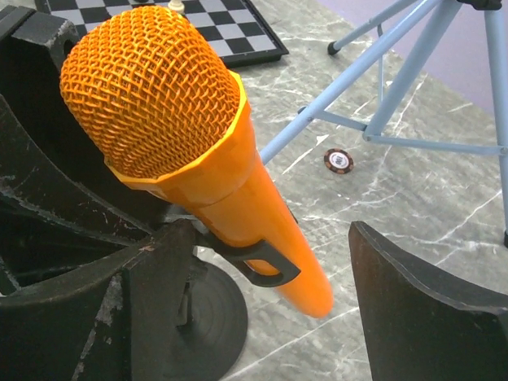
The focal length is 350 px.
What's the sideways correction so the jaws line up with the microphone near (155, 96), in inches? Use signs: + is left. 1.0
